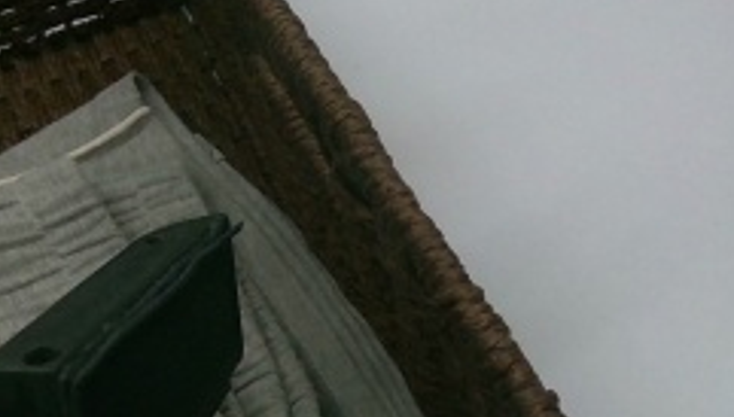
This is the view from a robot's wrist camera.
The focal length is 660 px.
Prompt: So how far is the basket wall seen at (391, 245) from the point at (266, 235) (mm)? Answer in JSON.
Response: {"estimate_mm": 121}

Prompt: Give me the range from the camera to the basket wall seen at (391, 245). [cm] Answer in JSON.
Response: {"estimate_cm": 12.8}

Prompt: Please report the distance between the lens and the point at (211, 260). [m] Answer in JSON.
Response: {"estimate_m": 0.088}

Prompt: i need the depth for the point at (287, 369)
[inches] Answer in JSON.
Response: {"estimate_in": 7.9}

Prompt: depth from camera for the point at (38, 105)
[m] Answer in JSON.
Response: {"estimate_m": 0.317}

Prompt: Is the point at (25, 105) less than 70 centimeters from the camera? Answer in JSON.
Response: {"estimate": true}

